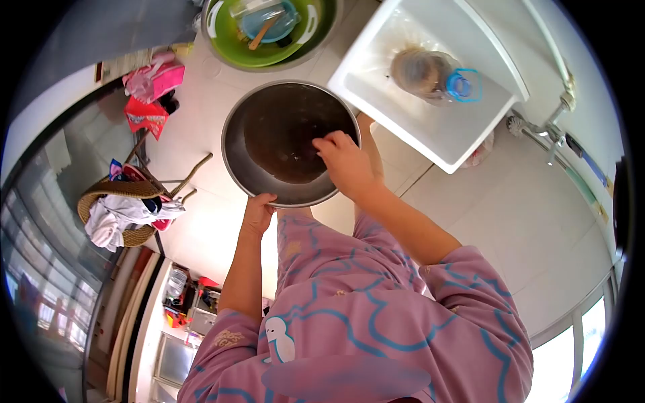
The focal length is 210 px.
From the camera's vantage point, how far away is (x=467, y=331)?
138 mm

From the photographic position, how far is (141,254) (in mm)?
2088

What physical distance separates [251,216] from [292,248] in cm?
16.1

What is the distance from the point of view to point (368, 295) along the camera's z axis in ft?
0.753

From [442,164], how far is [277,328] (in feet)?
1.993

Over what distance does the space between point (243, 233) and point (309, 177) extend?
0.204 meters

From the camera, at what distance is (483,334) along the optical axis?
12.5cm

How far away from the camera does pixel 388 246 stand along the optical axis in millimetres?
497

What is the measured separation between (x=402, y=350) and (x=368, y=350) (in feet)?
0.108

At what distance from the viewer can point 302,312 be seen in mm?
216

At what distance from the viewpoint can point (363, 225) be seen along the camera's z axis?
1.868 ft

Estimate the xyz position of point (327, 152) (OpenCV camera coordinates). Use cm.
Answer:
(2.3, -9.8, 35.3)

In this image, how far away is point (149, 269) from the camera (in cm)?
185.7

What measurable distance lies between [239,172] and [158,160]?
40.56 inches

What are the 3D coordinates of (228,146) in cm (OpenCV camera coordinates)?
(-18.4, -13.3, 40.2)

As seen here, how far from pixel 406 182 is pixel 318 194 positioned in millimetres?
882

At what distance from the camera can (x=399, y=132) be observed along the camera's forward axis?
0.487 metres

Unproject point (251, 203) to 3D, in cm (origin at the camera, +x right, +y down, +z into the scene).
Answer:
(-14.0, -1.0, 44.8)
